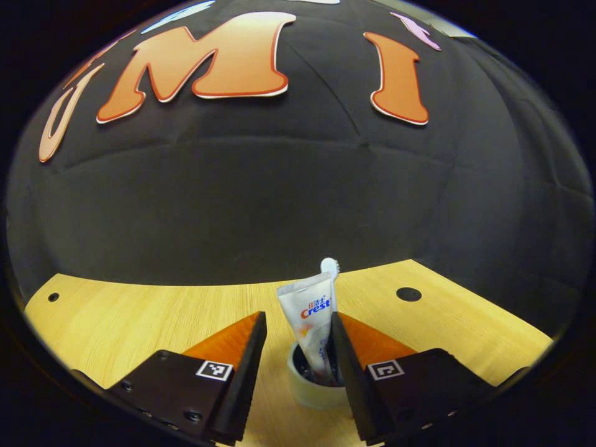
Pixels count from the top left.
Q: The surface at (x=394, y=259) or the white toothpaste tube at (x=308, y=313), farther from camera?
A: The surface at (x=394, y=259)
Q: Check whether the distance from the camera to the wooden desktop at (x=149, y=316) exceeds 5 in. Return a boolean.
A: True
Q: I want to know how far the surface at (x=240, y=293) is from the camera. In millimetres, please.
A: 363 mm
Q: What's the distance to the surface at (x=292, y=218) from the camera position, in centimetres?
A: 35.8 cm
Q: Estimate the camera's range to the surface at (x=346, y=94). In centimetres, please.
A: 29.2 cm
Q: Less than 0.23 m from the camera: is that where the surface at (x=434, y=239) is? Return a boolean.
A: False
